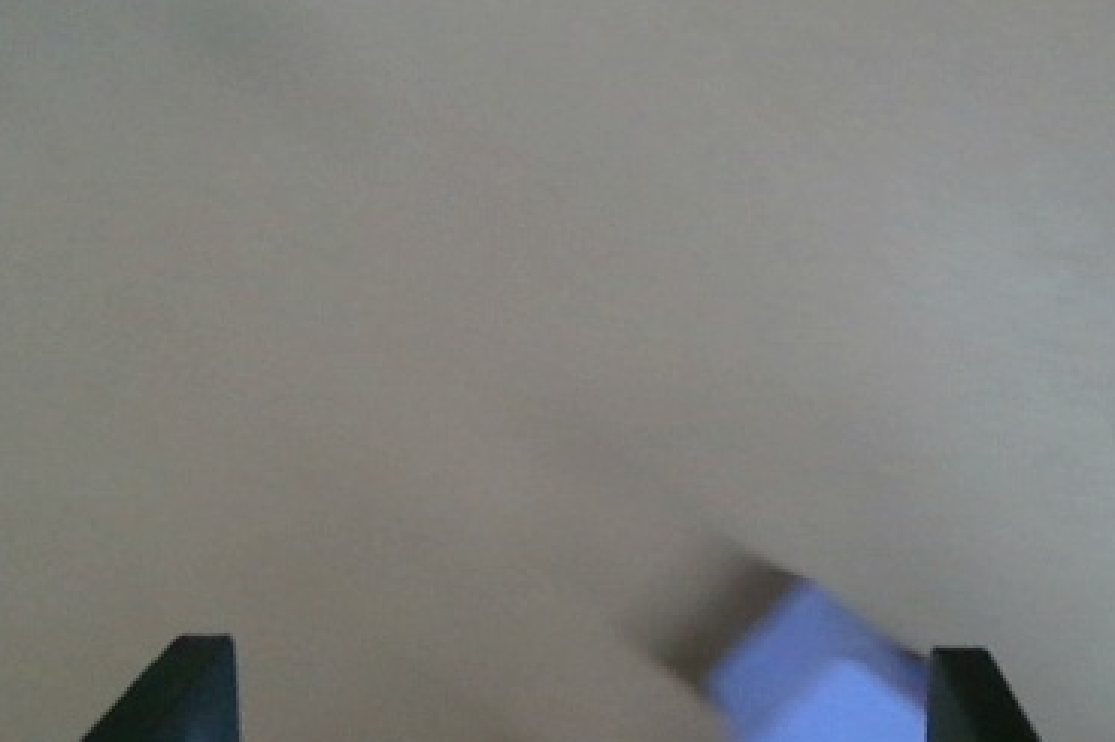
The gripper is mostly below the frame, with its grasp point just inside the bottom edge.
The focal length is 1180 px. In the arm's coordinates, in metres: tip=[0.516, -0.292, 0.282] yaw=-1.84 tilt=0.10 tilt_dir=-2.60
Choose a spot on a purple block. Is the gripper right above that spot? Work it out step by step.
Purple block: at (819, 698)
Where the gripper would land: (576, 311)
Gap right in the picture ≈ 0.082 m
Gap up in the picture ≈ -0.130 m
Picture right, in the arm's axes = (cos(yaw), sin(yaw)) = (cos(-1.84), sin(-1.84)) = (-0.266, -0.964)
Picture up, in the arm's axes = (-sin(yaw), cos(yaw)) = (0.964, -0.266)
Move = gap right · picture right + gap up · picture up = 0.082 · (-0.266, -0.964) + (-0.130) · (0.964, -0.266) = (-0.147, -0.044) m
Target = tip + move = (0.516, -0.292) + (-0.147, -0.044) = (0.369, -0.336) m
Distance to move = √((-0.147)² + (-0.044)²) = 0.153 m
Lined up (within 0.02 m)? 0.153 ≥ 0.02, so no
